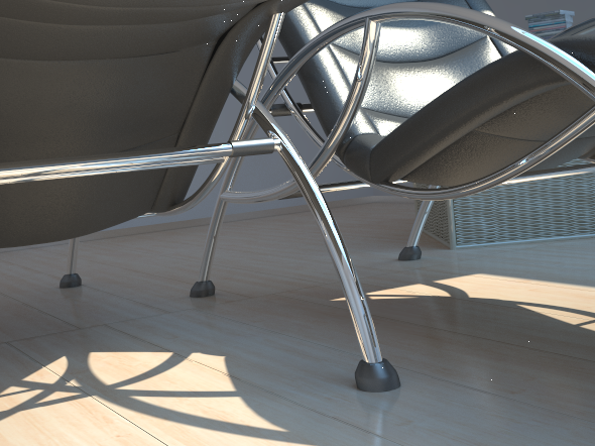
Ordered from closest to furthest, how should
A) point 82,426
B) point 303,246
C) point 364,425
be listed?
point 364,425, point 82,426, point 303,246

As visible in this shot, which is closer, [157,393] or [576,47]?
[576,47]

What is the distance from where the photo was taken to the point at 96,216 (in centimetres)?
190

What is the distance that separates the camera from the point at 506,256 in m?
2.88

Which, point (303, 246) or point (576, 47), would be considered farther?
point (303, 246)

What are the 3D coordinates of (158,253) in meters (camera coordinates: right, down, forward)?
(-0.59, 0.13, 3.75)

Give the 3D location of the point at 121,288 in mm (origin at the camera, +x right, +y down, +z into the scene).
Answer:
(-569, 211, 2868)

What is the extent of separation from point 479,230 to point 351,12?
1141 mm

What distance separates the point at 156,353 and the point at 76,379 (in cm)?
22

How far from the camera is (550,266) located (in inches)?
103

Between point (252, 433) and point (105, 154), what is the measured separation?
1.74 feet

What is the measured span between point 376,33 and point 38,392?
945mm

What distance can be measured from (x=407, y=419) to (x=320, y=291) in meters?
1.17

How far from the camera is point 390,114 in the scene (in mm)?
2109

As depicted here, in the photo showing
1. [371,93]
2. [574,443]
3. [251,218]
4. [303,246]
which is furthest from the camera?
[251,218]

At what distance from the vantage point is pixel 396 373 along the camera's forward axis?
1.53m

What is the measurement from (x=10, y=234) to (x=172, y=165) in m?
0.39

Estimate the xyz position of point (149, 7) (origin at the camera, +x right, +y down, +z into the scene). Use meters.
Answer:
(-0.20, -0.29, 1.20)

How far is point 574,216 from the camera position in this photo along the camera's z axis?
3.16 m

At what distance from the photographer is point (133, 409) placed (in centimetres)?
150

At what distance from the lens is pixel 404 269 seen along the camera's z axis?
9.12ft

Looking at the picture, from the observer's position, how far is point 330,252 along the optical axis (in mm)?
1582
